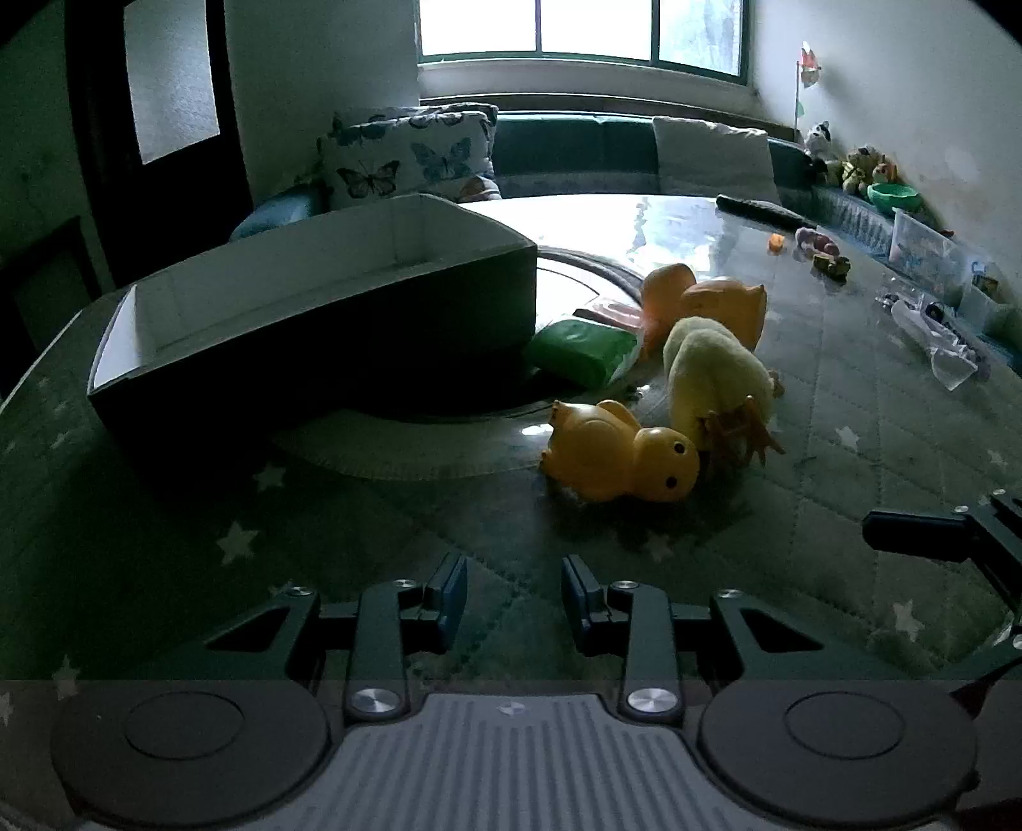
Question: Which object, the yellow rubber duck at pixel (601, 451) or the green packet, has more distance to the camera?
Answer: green packet

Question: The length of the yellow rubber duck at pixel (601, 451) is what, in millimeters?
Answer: 63

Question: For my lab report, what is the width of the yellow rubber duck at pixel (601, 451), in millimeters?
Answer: 37

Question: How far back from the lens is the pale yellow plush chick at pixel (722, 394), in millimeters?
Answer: 195

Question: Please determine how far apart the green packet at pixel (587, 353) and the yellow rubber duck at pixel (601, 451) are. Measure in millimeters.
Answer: 91

